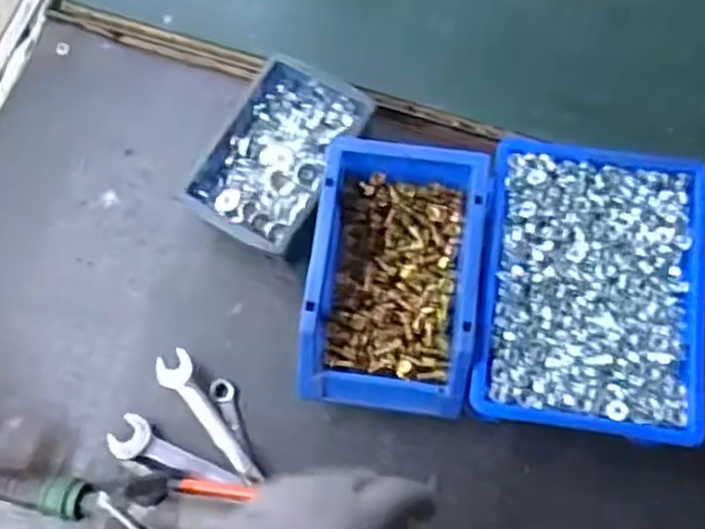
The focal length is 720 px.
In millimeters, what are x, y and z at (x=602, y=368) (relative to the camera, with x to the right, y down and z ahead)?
(166, 69, 475)

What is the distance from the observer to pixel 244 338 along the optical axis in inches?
21.58

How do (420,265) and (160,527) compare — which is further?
(420,265)

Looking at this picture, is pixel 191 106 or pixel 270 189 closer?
pixel 270 189

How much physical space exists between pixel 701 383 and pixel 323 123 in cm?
32.2

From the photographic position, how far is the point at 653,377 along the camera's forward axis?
47.0 centimetres

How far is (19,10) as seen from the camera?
2.114 ft

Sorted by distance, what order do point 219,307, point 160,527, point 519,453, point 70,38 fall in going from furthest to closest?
point 70,38 > point 219,307 > point 519,453 > point 160,527

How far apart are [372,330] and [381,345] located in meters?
0.012

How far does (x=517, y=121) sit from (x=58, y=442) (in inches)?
17.00

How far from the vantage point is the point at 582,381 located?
47.4 centimetres

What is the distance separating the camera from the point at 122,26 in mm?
621

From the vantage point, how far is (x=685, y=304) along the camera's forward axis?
0.479m

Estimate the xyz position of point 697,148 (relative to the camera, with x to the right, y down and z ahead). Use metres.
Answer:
(0.267, -0.090, 0.555)

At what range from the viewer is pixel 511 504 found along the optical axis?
0.502 meters

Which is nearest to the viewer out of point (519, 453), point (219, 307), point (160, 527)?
point (160, 527)

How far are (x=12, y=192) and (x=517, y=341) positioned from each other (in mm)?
419

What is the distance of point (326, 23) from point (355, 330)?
0.907ft

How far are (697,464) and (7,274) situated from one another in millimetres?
532

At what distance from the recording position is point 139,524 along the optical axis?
462mm

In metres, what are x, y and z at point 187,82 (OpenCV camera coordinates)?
(-0.140, -0.155, 0.607)

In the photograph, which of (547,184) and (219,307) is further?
(219,307)

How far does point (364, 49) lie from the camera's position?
0.607 meters
